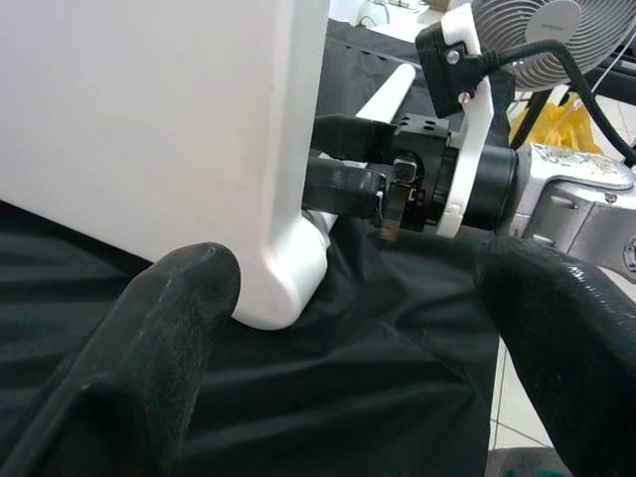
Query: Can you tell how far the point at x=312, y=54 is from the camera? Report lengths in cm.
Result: 13.9
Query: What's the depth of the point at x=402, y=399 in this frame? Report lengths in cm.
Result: 19.9
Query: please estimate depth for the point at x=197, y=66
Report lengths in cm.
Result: 14.1
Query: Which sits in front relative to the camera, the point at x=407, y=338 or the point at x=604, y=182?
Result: point at x=604, y=182
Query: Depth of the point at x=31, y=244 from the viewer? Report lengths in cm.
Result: 22.1
